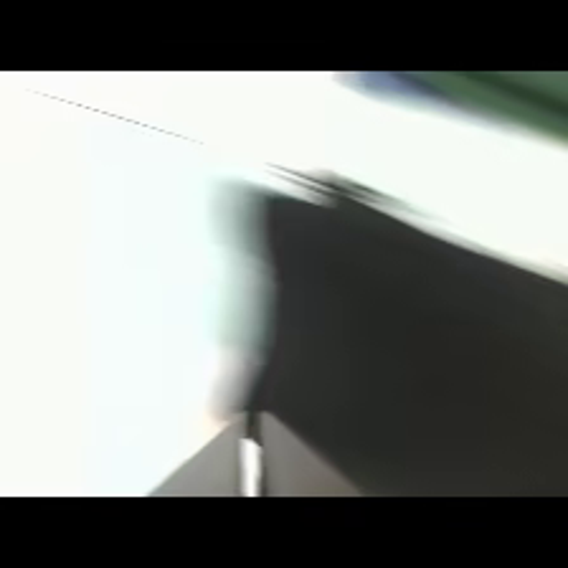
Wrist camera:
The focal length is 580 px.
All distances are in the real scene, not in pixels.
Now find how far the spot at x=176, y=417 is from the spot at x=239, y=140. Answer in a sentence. That's roughly 8.3 in.
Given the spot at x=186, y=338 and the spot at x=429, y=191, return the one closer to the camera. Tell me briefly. Closer: the spot at x=429, y=191
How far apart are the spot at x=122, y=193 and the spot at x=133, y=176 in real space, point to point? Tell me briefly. Roughly 0.6 in.
